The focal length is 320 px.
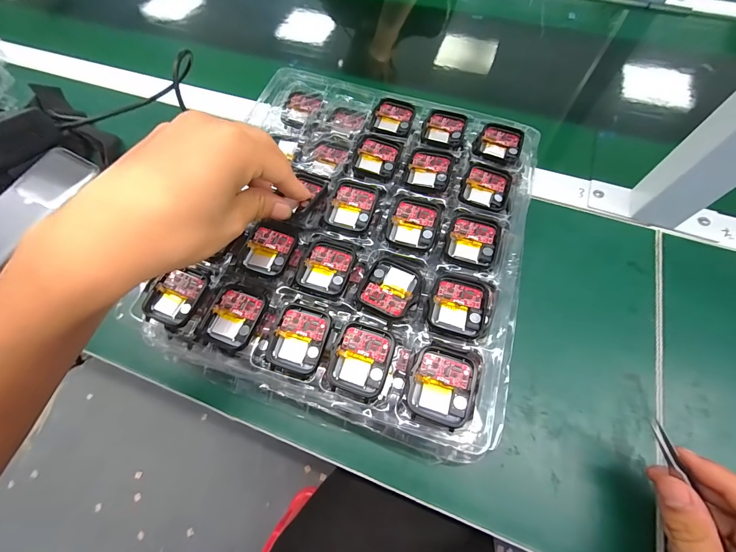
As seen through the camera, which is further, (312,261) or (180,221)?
(312,261)

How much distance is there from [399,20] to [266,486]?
4.251 feet

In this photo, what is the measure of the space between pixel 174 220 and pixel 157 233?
10 mm

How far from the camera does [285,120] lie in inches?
12.66

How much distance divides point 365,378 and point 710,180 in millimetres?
321

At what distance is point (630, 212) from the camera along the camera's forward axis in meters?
0.320

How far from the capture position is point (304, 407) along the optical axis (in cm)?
23.6

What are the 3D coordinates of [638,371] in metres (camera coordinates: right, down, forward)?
(0.220, 0.078, 0.259)

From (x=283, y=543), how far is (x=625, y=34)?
0.883 meters

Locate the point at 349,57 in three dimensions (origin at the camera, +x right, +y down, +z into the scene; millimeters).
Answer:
(-64, -740, 1079)

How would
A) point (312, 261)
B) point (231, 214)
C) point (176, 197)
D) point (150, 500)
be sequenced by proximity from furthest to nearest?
point (150, 500), point (312, 261), point (231, 214), point (176, 197)

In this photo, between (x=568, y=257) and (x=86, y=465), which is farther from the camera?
(x=86, y=465)

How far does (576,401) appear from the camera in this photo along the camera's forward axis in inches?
9.85

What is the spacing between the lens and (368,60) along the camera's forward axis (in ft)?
3.406

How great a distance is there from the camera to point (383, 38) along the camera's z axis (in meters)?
0.890

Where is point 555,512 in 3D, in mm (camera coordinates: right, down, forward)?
(132, 167, 224)

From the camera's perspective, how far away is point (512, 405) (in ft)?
0.824

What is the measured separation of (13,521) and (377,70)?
1603 mm

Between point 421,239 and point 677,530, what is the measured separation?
9.05 inches

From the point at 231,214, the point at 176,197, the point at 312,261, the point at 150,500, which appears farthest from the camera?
the point at 150,500

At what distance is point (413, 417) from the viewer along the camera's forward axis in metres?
0.195

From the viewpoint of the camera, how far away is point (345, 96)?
0.326 metres

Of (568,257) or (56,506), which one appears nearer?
(568,257)
